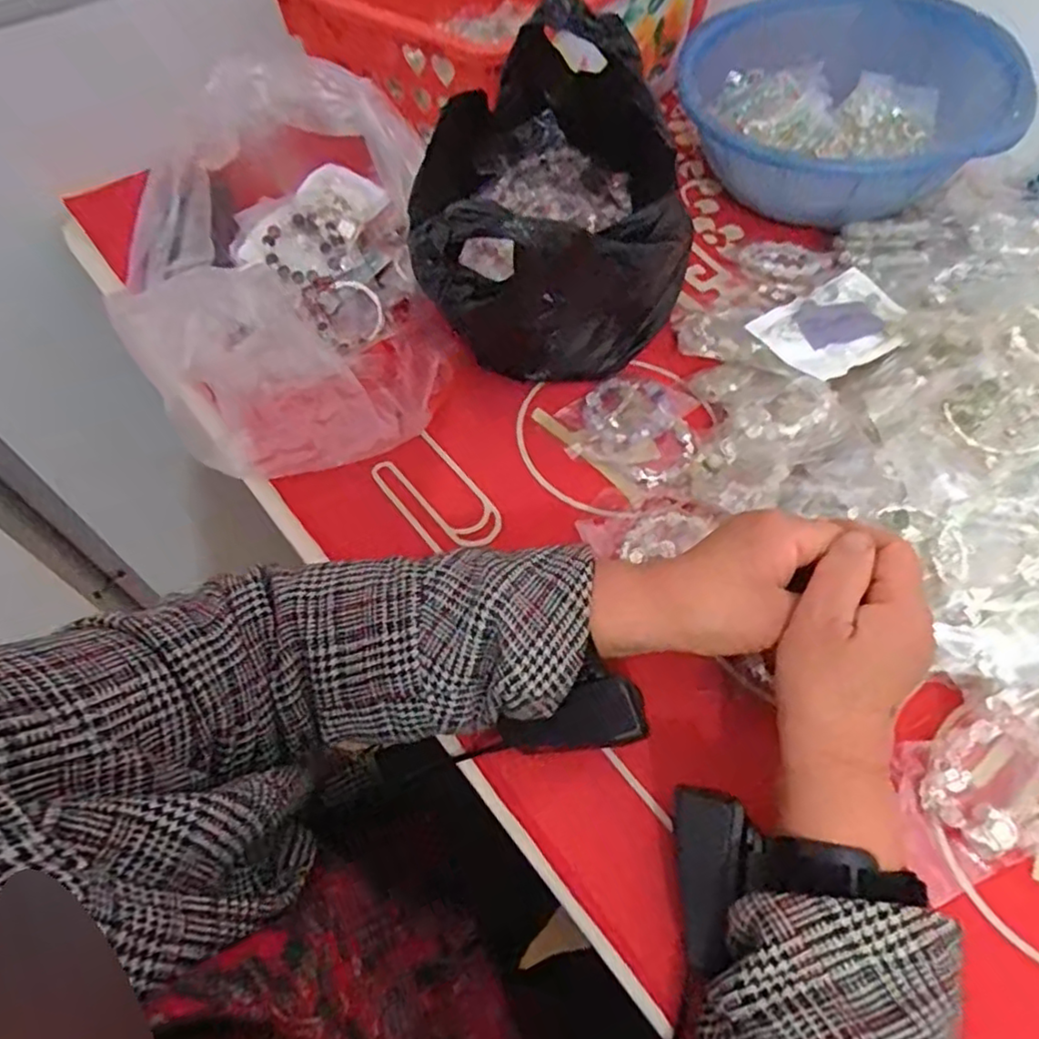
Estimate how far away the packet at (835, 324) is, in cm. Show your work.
Endpoints: (745, 328), (905, 310)
Real size ~ 11.1 cm
Apparent size = sqrt((905 - 745)**2 + (328 - 310)**2) = 161 px
Focal length ~ 660 px
Depth = focal length * real size / apparent size = 660 * 11.1 / 161 = 45.5 cm
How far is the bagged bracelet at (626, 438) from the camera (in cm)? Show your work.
Endpoints: (537, 411), (695, 450)
Real size ~ 11.1 cm
Apparent size = sqrt((695 - 537)**2 + (450 - 411)**2) = 163 px
Depth = focal length * real size / apparent size = 660 * 11.1 / 163 = 44.9 cm
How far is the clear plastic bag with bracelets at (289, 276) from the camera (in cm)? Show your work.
Endpoints: (284, 48), (284, 477)
Real size ~ 29.7 cm
Apparent size = 477 - 48 = 429 px
Depth = focal length * real size / apparent size = 660 * 29.7 / 429 = 45.7 cm
